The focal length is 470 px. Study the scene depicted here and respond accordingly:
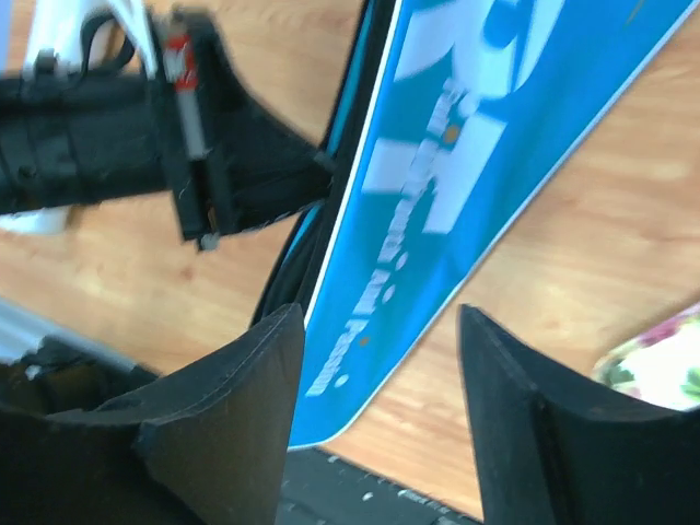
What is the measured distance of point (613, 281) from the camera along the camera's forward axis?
1.045 feet

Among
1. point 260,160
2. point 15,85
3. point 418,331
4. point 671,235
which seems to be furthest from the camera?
point 418,331

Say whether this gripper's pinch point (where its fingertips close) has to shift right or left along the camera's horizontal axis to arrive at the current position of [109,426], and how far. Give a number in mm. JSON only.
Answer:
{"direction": "left", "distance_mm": 27}

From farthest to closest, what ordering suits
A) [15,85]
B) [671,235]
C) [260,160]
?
1. [671,235]
2. [260,160]
3. [15,85]

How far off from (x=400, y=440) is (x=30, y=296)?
1.674 ft

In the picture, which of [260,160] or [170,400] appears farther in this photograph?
[260,160]

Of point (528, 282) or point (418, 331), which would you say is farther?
point (418, 331)

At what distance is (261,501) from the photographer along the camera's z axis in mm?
98

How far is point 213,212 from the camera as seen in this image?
231 mm

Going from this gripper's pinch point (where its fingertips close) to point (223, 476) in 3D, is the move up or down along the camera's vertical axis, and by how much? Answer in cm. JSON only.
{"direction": "down", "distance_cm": 1.7}

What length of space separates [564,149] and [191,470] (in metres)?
0.327

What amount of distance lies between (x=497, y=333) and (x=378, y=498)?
1.159ft

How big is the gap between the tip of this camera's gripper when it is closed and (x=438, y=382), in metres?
0.254

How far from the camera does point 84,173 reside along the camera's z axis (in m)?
0.199

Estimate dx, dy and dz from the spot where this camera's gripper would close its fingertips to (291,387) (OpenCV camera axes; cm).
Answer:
(-2.0, 1.6, -2.2)

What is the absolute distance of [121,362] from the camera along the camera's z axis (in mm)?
543

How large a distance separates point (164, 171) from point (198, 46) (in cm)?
5.5

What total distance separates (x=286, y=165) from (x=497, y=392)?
0.607 feet

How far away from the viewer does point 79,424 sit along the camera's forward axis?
4.6cm

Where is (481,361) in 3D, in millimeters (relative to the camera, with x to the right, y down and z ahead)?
(31, 23, 107)

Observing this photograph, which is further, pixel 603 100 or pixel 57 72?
pixel 603 100

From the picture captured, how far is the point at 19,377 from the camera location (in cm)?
45.6

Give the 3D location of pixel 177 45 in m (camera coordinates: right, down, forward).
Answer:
(-0.064, -0.081, 0.179)

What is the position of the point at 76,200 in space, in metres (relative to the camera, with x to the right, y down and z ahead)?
(-0.117, -0.026, 0.208)

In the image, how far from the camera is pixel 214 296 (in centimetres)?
48.1

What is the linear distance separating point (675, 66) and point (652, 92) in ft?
0.067

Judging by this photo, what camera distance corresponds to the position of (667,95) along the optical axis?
0.298m
